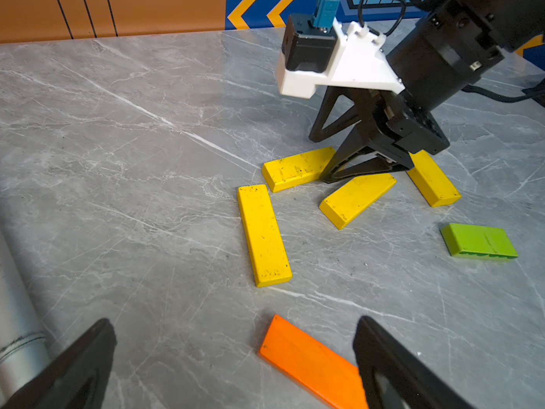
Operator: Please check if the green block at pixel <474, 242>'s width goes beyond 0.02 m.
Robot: yes
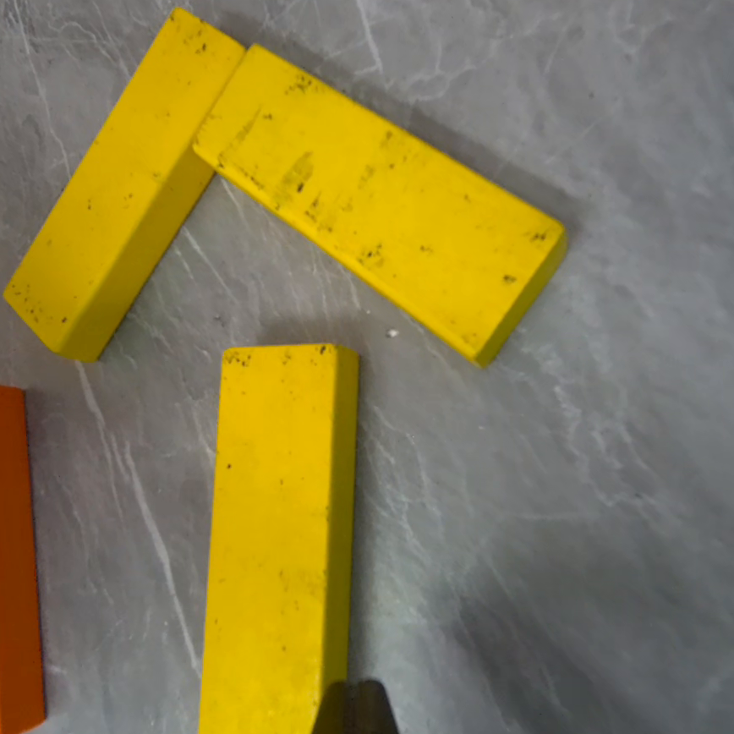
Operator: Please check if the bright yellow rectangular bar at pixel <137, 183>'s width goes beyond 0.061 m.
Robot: no
